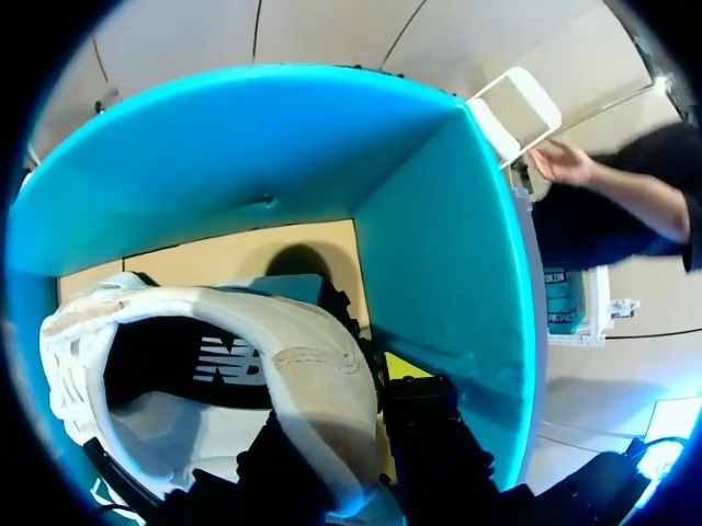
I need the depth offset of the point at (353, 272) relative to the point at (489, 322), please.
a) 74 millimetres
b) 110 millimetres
b) 110 millimetres
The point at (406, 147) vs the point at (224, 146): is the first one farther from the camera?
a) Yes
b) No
a) Yes
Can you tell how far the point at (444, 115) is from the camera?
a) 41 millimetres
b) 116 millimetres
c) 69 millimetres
c) 69 millimetres
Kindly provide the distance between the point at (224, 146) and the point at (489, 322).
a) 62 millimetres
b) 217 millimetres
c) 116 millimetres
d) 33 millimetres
c) 116 millimetres
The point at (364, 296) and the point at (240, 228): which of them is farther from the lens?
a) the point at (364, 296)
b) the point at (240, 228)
a) the point at (364, 296)
